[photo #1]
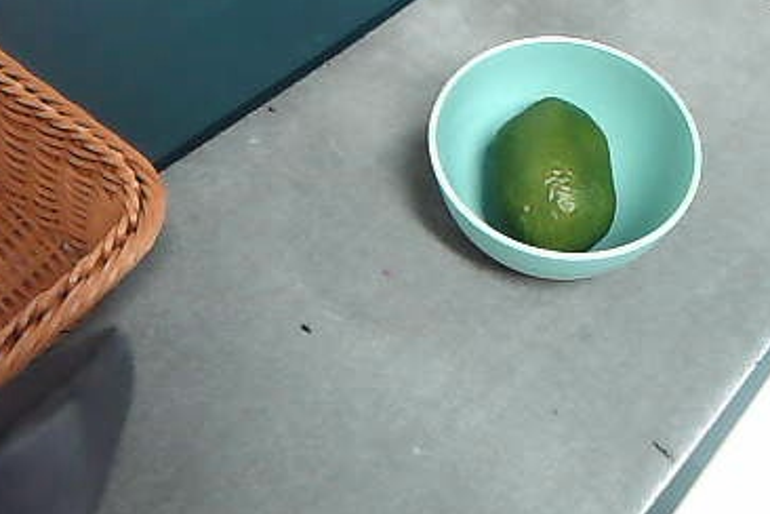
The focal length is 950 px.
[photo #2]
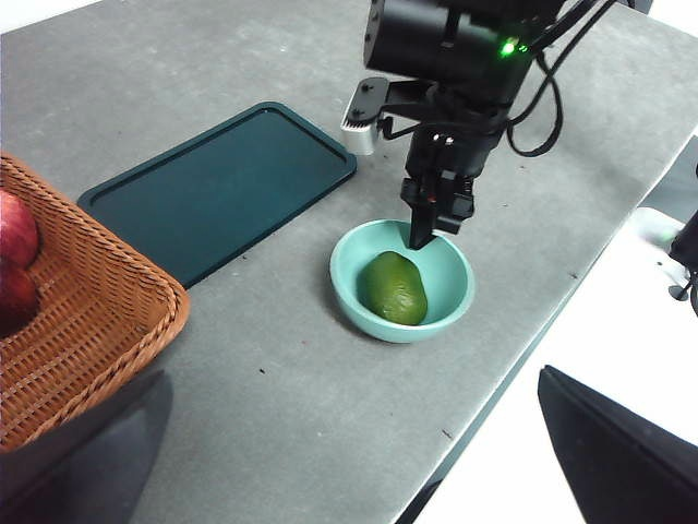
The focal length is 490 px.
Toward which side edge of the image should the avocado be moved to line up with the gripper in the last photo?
left

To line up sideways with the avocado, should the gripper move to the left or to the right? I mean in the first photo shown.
right

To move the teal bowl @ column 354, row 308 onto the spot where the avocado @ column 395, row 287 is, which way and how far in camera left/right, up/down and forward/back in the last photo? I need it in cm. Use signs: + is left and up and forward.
-3.4, +1.6, +1.4

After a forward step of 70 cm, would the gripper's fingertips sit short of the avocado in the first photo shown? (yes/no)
no

